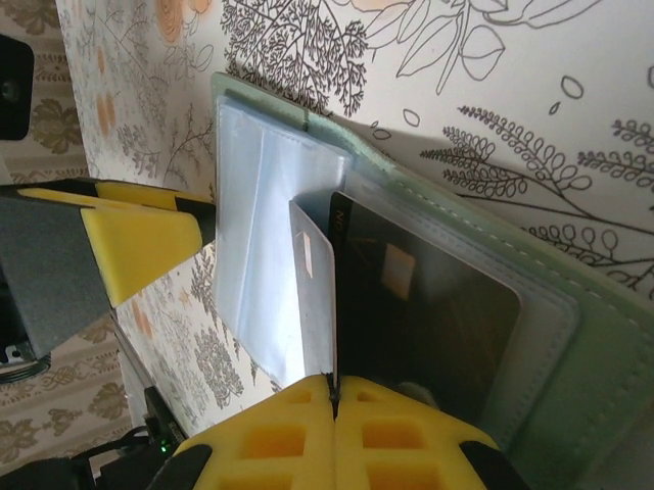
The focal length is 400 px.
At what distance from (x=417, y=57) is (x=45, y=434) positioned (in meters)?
0.737

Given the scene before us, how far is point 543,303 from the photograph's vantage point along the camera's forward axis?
73 millimetres

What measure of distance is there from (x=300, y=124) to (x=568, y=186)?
0.077 meters

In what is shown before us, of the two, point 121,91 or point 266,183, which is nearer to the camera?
point 266,183

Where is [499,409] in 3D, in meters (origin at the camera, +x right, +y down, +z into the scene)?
(0.036, 0.036, 0.085)

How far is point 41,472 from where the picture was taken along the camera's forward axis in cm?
30.9

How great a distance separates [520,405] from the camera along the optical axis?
0.081 metres

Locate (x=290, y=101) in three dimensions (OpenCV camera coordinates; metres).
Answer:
(-0.013, -0.046, 0.127)

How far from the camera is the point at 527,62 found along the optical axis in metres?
0.071

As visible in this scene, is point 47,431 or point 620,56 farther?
point 47,431

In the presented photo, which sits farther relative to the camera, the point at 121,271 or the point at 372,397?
the point at 121,271

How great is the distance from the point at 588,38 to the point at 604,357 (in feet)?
0.174

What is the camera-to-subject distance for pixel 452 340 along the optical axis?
90 mm

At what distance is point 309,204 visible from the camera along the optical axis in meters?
0.121

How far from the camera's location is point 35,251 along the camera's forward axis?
5.13 inches

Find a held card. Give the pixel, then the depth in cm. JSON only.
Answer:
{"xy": [312, 286], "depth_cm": 11.6}

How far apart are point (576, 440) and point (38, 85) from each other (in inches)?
24.89

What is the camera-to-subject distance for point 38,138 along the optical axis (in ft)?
1.652
